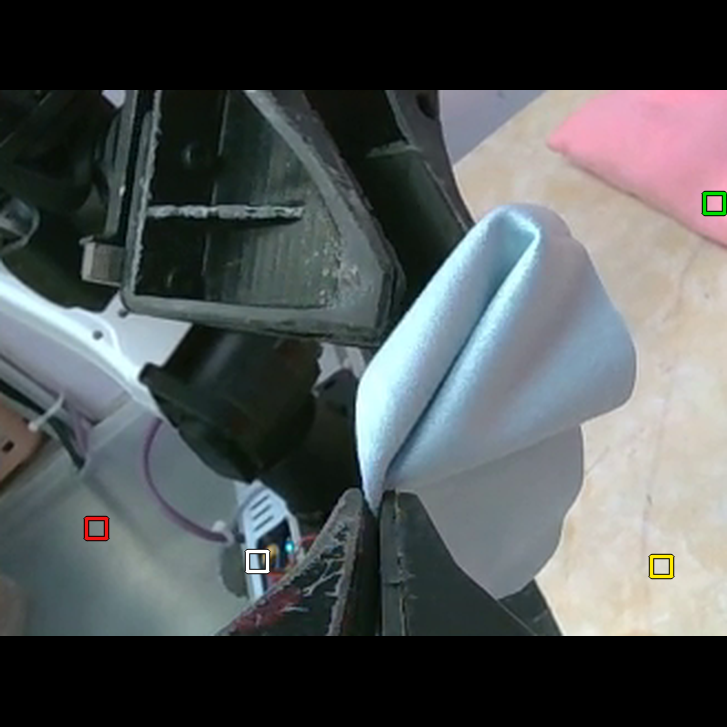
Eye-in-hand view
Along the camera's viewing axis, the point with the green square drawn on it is 476 millimeters out.
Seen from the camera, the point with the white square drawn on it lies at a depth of 573 millimeters.
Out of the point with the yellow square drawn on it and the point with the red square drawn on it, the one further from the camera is the point with the red square drawn on it.
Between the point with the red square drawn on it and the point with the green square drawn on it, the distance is 546 millimeters.
